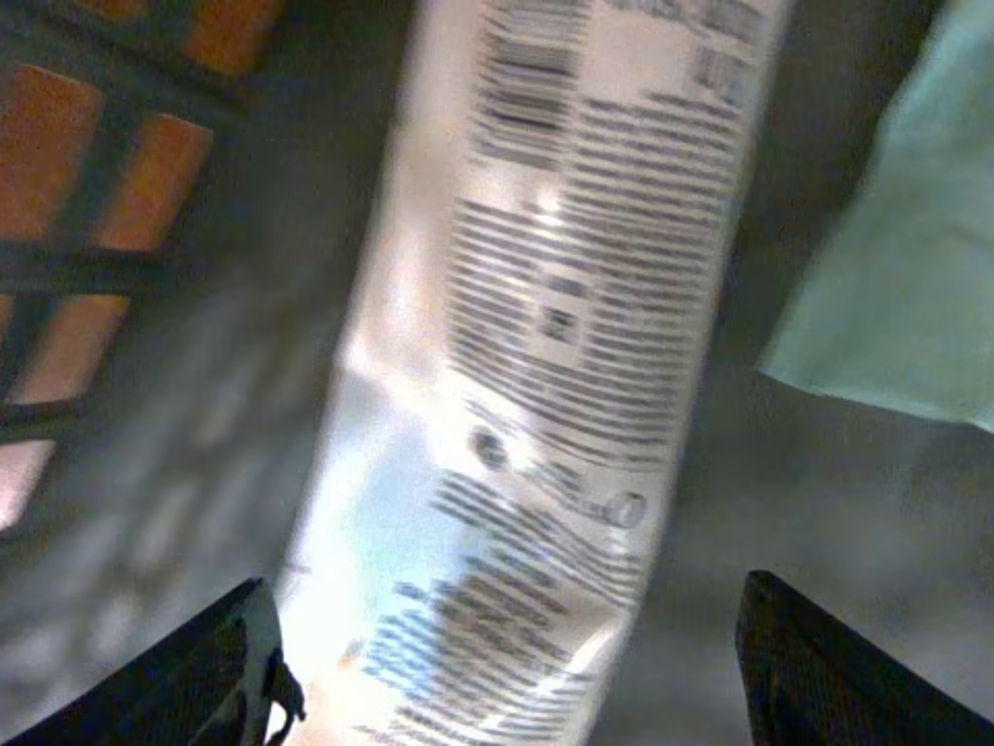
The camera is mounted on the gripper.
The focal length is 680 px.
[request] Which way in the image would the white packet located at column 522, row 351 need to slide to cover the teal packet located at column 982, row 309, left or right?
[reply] right
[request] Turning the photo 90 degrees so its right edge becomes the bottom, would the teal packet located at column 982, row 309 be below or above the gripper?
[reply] below
